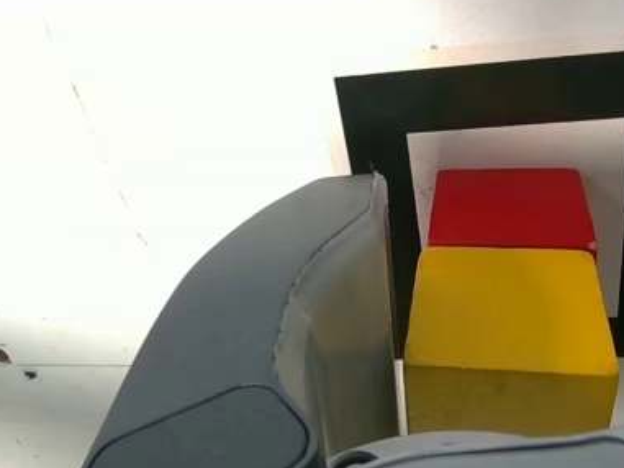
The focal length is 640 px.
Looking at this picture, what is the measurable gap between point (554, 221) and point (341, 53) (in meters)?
0.072

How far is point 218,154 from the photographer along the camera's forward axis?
0.654ft

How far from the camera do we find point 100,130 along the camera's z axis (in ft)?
0.671

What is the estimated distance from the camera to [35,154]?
0.215 meters

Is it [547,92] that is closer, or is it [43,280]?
[547,92]

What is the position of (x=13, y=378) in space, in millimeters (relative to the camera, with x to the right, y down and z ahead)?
(-127, 62, 286)

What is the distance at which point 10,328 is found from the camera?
10.53 inches

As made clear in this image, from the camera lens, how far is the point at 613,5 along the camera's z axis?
0.489 feet

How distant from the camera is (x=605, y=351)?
0.118 m

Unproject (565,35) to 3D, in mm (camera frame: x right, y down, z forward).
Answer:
(64, -50, 156)

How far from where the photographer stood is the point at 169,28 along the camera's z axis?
7.10 inches

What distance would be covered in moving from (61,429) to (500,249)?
0.236 m

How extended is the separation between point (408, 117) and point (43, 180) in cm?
12.4

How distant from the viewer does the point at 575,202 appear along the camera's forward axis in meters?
0.158

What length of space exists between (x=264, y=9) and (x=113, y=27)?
4.4 cm

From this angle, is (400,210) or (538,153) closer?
(538,153)

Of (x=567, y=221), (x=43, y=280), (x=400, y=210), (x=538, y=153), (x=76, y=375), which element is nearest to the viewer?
(x=567, y=221)

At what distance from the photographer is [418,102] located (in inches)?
6.87

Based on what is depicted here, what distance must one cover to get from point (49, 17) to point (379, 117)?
0.097 m

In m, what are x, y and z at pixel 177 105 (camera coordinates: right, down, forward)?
(-0.039, -0.038, 0.193)

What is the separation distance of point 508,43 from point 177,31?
8.9 cm

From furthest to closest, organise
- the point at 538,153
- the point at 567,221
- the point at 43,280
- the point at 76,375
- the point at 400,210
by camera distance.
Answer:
the point at 76,375, the point at 43,280, the point at 400,210, the point at 538,153, the point at 567,221

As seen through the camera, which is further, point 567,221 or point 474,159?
point 474,159
